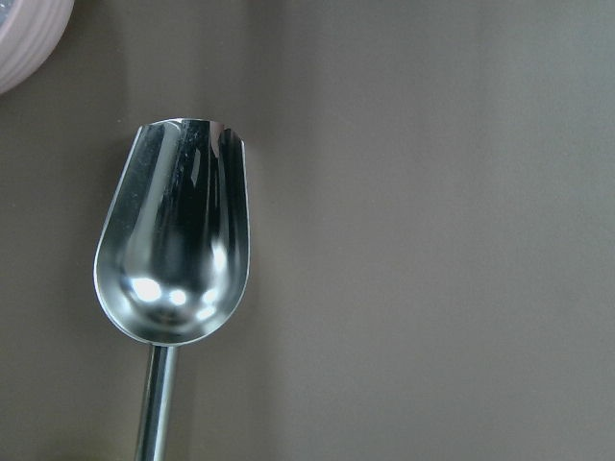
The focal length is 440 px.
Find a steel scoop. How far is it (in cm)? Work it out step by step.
Pixel: (174, 250)
Edge pixels: (96, 289), (243, 289)
Apparent span = 243 - 96 = 147 px
Actual span ≈ 9.3 cm
Distance from the camera = focal length · actual span / apparent span = 440 · 9.3 / 147 = 27.8 cm
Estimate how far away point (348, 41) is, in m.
0.306
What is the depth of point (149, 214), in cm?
28.9
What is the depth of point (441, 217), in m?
0.318
